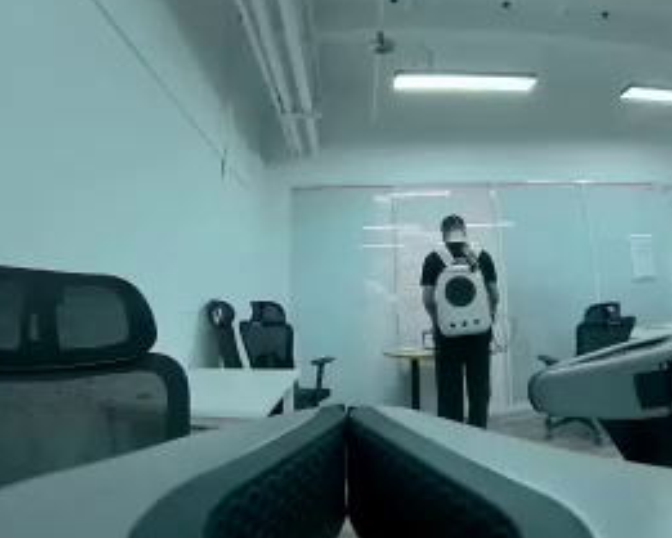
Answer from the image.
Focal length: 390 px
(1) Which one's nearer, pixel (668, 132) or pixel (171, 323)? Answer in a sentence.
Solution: Between pixel (668, 132) and pixel (171, 323), the one more in the foreground is pixel (171, 323).
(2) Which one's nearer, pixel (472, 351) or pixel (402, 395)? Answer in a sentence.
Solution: Between pixel (472, 351) and pixel (402, 395), the one more in the foreground is pixel (472, 351).
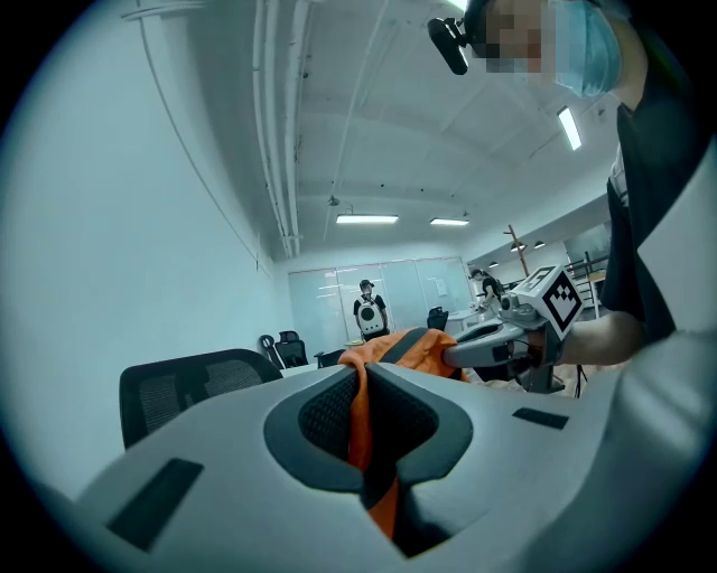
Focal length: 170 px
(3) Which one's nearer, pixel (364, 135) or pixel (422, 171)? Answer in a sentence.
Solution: Between pixel (364, 135) and pixel (422, 171), the one more in the foreground is pixel (364, 135).
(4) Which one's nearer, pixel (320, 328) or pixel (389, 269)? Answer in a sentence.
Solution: Between pixel (320, 328) and pixel (389, 269), the one more in the foreground is pixel (320, 328).
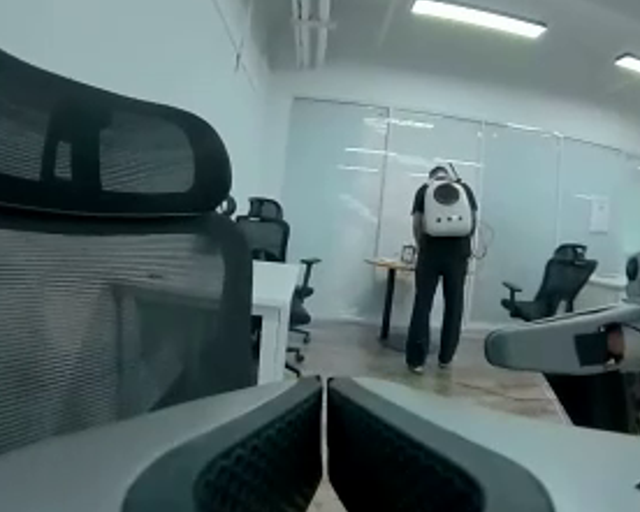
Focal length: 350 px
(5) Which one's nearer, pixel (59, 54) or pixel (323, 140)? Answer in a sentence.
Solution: Between pixel (59, 54) and pixel (323, 140), the one more in the foreground is pixel (59, 54).
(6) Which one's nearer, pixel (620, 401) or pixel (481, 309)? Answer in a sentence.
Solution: Between pixel (620, 401) and pixel (481, 309), the one more in the foreground is pixel (620, 401).
